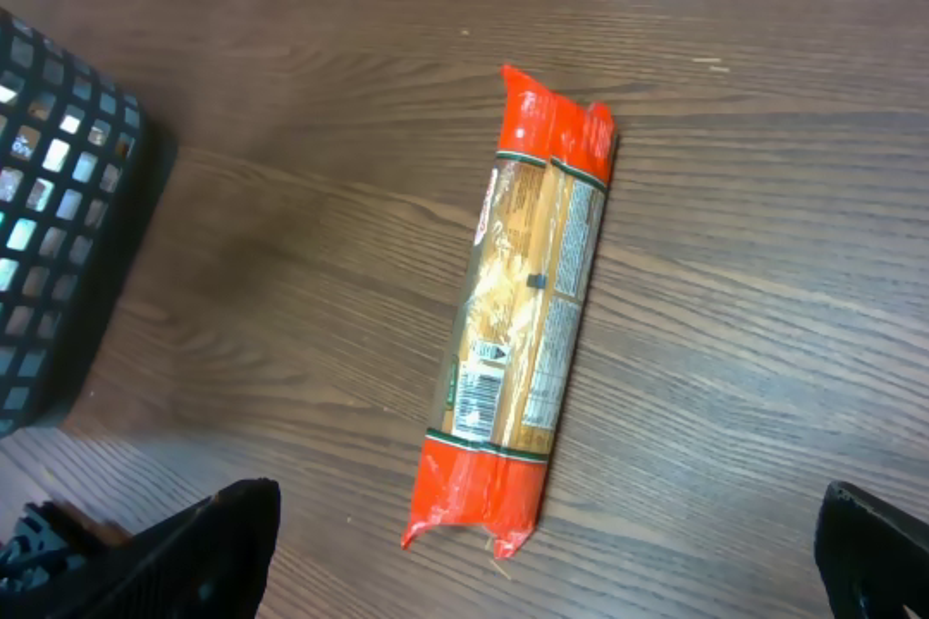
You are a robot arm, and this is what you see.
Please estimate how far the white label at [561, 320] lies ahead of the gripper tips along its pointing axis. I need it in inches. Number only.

9.7

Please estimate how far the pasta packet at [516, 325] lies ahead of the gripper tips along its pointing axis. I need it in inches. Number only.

9.2

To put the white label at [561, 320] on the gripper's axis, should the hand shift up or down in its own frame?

down

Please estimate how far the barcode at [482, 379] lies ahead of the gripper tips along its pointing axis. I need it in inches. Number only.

8.3

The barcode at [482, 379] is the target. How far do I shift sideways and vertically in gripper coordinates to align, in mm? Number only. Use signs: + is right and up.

(-38, -105)

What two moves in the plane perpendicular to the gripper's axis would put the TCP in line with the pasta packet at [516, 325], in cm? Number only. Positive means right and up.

(-1.8, -8.0)

